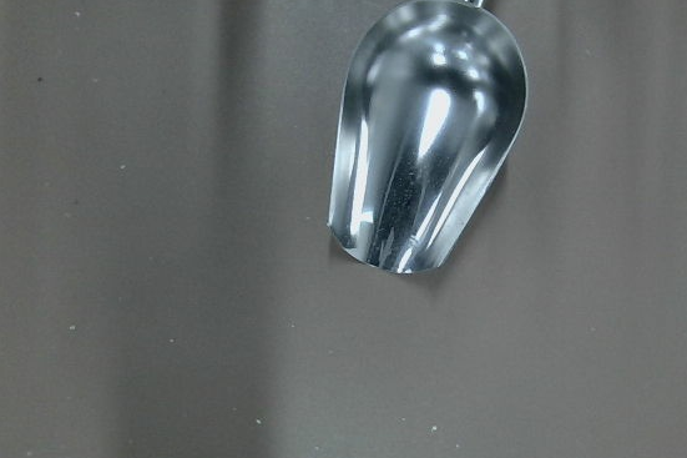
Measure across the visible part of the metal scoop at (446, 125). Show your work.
True size ≈ 9.5 cm
Edges: (342, 108), (513, 137)
Size in the image = sqrt((513 - 342)^2 + (137 - 108)^2) = 173 px
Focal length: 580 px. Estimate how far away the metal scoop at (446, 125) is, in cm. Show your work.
Depth = focal length * true size / size in the image = 580 * 9.5 / 173 = 31.8 cm
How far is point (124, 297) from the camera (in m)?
0.332
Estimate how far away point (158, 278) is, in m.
0.333
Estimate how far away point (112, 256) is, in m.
0.331
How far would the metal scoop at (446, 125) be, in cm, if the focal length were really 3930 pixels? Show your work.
Depth = focal length * true size / size in the image = 3930 * 9.5 / 173 = 215.8 cm
